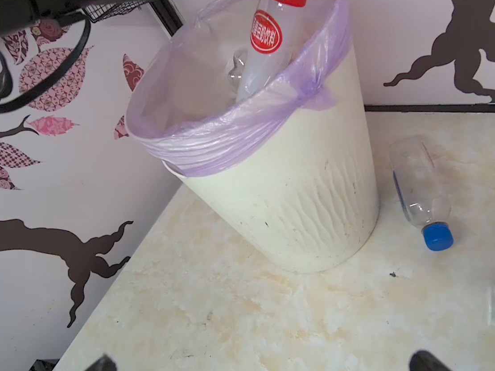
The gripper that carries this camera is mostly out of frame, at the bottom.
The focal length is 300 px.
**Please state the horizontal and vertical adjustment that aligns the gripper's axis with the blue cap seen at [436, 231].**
Right: 8.6 in, then down: 4.4 in.

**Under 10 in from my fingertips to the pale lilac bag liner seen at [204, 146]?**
Yes.

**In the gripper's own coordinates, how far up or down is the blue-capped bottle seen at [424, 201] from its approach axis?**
Down: 3.5 in.

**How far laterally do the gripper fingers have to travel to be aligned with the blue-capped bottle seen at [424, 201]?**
Right: 8.4 in.

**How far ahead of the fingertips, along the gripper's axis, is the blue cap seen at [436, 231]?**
9.7 in.

